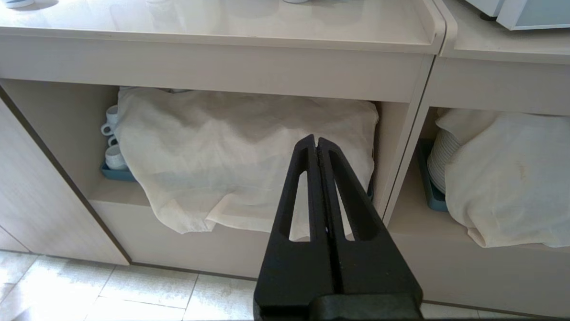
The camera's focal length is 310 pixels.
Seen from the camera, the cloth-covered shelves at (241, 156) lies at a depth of 79.3 cm.
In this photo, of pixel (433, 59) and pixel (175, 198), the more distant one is pixel (175, 198).
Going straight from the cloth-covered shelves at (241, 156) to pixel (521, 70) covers 58.3 cm.
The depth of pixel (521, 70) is 45.0 cm.
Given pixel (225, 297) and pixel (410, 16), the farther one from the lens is pixel (225, 297).
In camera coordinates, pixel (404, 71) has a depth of 48.4 cm.
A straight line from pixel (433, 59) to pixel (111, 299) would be 121.7 cm long.
